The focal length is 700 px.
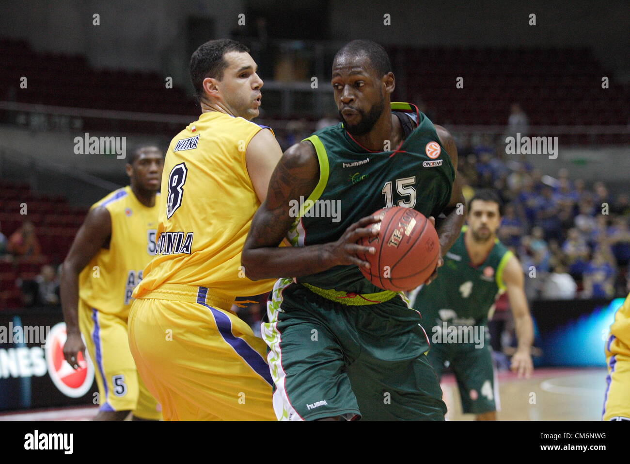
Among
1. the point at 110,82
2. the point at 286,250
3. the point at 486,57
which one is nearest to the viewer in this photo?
the point at 286,250

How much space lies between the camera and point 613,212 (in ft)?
48.0

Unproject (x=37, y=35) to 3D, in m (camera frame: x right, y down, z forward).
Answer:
(-6.70, -4.73, 16.95)

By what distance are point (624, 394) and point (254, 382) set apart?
2002 millimetres

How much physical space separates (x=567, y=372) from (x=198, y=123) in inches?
364

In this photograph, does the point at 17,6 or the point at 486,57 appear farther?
the point at 486,57

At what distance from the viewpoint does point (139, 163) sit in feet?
16.5

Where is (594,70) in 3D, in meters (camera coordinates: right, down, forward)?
(7.78, -4.49, 19.58)

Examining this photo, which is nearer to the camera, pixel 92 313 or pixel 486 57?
pixel 92 313

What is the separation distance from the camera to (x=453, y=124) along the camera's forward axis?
1748cm

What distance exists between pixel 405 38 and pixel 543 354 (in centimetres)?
1163

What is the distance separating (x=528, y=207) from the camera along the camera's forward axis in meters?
13.9

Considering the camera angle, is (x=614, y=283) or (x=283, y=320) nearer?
(x=283, y=320)

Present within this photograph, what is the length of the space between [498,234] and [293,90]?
21.0 ft

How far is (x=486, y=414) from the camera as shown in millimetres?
5355

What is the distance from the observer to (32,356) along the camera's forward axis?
7883 millimetres

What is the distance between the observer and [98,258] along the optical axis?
16.3 ft

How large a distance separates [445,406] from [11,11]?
1671 cm

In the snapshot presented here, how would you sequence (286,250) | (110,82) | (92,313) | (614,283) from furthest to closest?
(110,82)
(614,283)
(92,313)
(286,250)

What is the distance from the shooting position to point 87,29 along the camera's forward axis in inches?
680

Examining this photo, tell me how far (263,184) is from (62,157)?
11.8 meters

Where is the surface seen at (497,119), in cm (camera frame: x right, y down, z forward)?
(466, -286, 1789)

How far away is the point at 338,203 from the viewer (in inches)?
120
